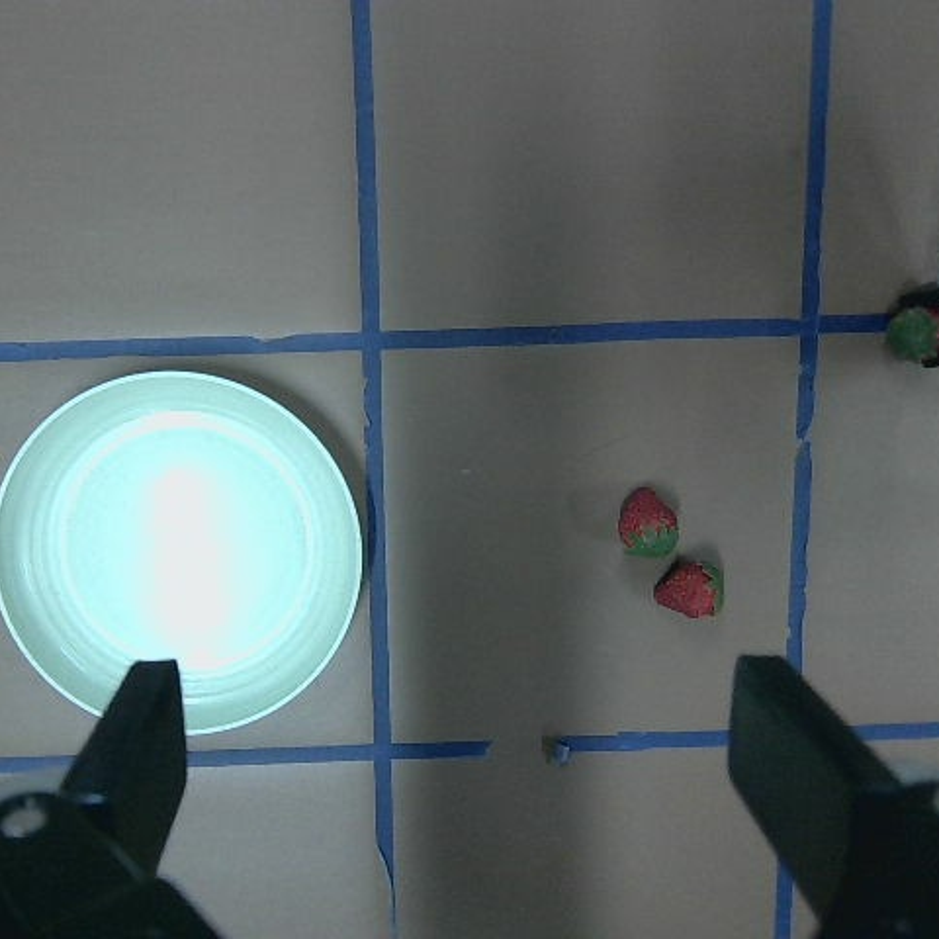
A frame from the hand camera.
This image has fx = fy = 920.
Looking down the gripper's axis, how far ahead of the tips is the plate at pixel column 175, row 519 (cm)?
33.1 cm
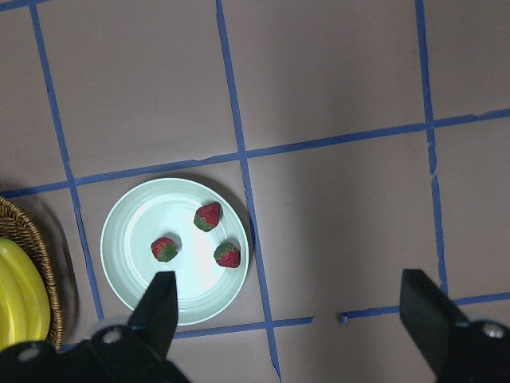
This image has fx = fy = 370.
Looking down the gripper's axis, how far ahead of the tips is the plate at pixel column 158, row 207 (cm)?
32.7 cm
